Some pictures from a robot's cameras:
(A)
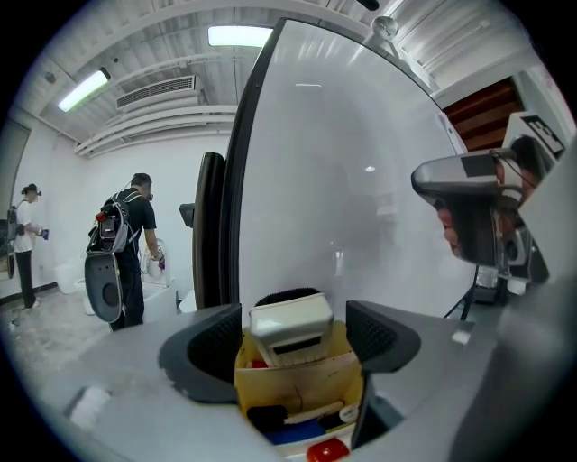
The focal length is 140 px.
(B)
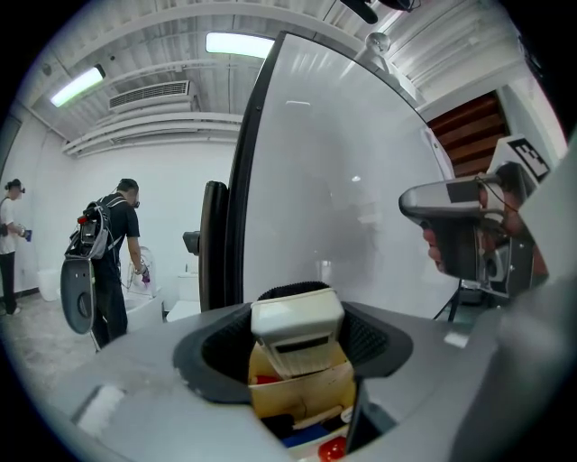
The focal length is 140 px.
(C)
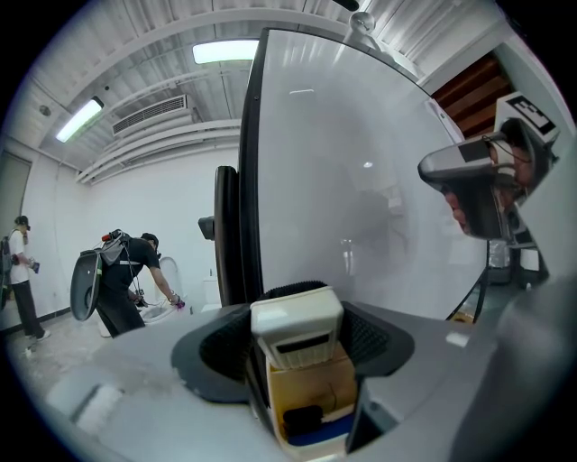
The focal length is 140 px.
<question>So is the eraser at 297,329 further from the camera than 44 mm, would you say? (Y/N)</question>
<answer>Y</answer>
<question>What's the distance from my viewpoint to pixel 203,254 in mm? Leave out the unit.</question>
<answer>1709</answer>
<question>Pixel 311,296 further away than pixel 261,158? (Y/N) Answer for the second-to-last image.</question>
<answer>N</answer>
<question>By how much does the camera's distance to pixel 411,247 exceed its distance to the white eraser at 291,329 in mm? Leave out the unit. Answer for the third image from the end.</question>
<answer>112</answer>
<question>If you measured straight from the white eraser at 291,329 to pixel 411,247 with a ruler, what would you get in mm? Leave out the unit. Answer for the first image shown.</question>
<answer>236</answer>
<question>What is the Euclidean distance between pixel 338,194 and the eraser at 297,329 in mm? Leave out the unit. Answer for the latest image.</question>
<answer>139</answer>
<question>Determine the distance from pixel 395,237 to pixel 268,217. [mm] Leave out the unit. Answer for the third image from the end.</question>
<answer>183</answer>
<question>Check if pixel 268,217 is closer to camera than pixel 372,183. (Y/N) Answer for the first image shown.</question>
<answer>Y</answer>
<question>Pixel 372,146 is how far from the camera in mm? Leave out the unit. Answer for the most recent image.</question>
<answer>171</answer>
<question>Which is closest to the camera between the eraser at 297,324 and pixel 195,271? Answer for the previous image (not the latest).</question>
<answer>eraser at 297,324</answer>
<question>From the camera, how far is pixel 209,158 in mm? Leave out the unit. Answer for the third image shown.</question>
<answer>1761</answer>
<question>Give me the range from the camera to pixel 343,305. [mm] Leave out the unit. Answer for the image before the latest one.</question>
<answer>95</answer>
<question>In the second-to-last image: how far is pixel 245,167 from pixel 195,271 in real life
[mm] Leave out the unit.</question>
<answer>1892</answer>
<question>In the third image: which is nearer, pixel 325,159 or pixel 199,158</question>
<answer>pixel 325,159</answer>
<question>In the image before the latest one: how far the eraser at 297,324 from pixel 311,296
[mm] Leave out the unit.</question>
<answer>22</answer>
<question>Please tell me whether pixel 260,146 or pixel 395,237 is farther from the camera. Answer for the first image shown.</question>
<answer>pixel 395,237</answer>
